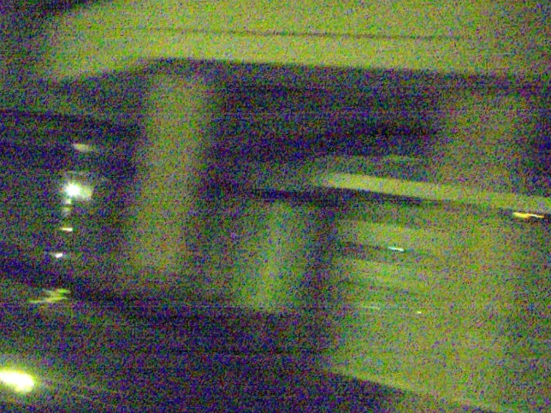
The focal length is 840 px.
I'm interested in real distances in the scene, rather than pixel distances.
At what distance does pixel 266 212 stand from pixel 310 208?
90 centimetres

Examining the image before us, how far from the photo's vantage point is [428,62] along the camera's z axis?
5.85m

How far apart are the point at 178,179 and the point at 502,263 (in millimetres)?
2926

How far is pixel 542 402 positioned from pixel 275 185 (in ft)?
12.2

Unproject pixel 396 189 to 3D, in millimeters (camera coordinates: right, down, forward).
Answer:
(1032, -140, 7905)

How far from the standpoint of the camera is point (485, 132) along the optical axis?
5951 millimetres

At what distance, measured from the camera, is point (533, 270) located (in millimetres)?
7712

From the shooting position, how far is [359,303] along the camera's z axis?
8.19m

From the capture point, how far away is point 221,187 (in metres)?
10.5

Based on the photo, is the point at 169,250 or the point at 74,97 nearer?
the point at 169,250

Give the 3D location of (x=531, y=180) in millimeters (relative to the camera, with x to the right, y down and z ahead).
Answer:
(2052, -194, 7540)

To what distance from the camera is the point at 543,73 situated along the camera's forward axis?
5.79 meters

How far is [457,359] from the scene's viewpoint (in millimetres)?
5903

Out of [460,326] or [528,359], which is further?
[528,359]

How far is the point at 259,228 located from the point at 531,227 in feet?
11.8

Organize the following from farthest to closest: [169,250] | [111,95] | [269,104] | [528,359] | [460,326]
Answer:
[269,104] > [111,95] > [528,359] > [169,250] > [460,326]

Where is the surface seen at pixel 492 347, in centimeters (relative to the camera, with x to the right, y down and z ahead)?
(182, 118, 777)

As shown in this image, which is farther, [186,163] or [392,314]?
[392,314]

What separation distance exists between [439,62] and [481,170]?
2.43 feet

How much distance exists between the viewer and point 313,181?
9.13m

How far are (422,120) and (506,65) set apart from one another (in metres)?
2.23

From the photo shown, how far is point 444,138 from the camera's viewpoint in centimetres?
797

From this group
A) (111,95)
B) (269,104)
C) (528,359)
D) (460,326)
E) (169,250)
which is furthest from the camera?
(269,104)
